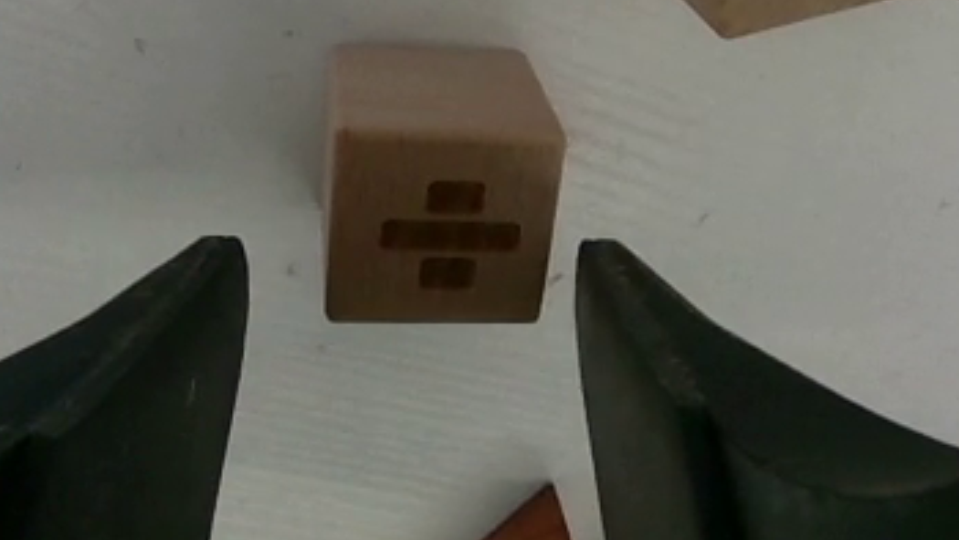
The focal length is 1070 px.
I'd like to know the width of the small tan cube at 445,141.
3.0 cm
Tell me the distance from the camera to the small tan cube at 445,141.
13.5 cm
